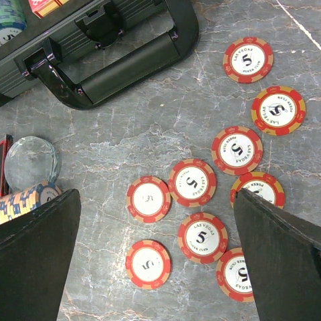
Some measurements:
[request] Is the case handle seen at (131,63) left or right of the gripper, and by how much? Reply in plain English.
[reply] Relative to the jaws, the side-to-side position of the case handle seen at (131,63) is 2.2 cm left.
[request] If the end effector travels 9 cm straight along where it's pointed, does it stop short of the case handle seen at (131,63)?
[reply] yep
